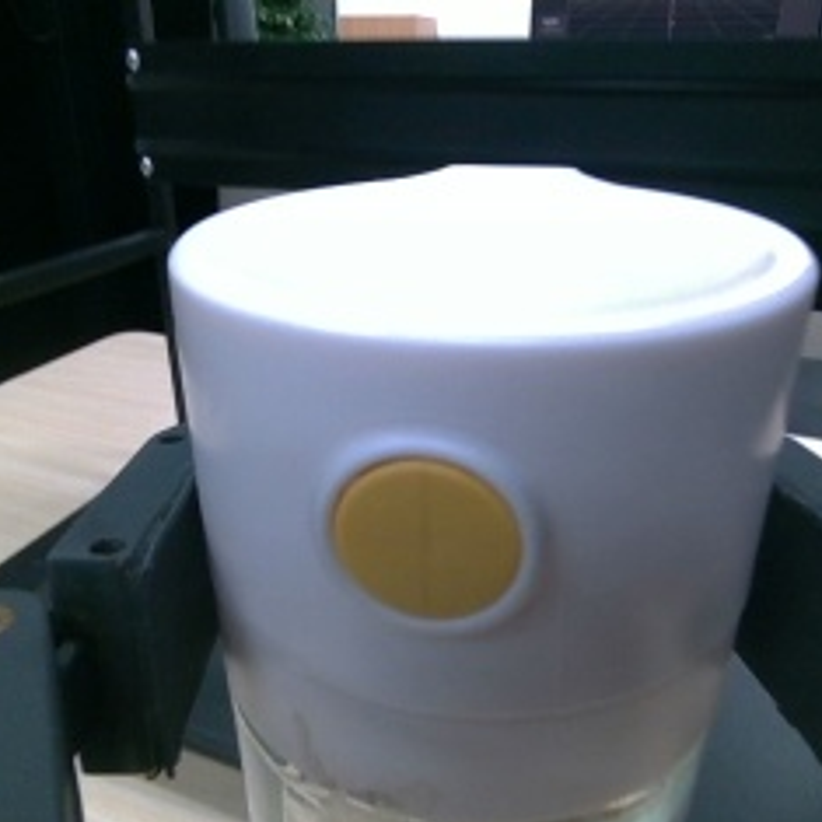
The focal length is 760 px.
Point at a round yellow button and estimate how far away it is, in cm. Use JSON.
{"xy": [431, 536], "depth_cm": 5.9}
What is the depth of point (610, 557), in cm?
6.1
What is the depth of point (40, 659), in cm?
6.2
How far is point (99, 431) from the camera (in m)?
0.586
